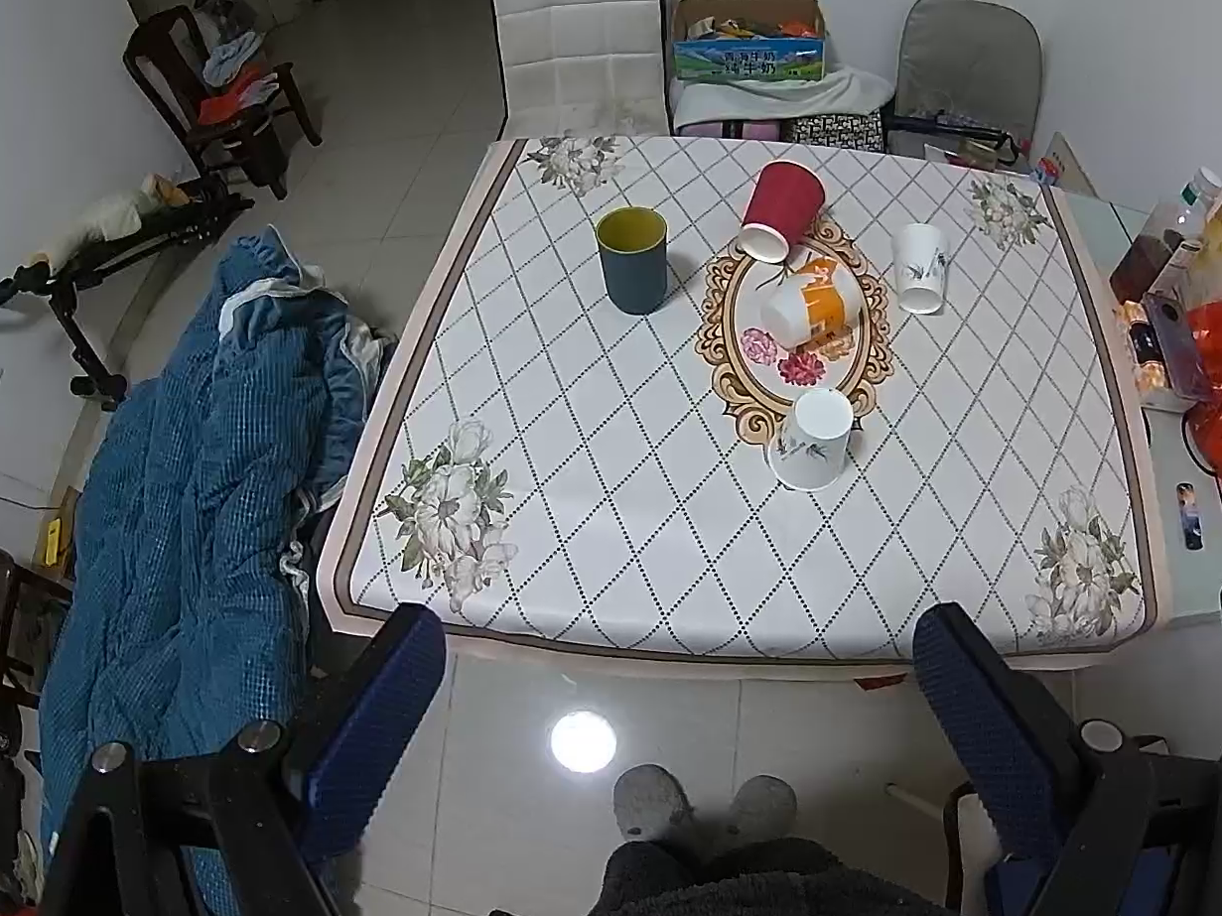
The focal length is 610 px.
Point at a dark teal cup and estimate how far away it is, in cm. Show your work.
Location: (633, 259)
Edge pixels: (599, 262), (667, 260)
Size in the image = √((667 - 599)² + (262 - 260)²) = 68 px
Real size ≈ 6.9 cm
Depth = focal length × real size / size in the image = 610 × 6.9 / 68 = 61.9 cm
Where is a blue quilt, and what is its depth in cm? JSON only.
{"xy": [187, 475], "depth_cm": 91.3}
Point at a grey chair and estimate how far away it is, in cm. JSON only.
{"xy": [968, 59], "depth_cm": 118.6}
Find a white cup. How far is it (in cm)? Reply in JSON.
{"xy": [921, 267], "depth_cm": 63.1}
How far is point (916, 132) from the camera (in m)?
1.31
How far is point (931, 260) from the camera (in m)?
0.63
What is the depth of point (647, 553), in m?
0.54
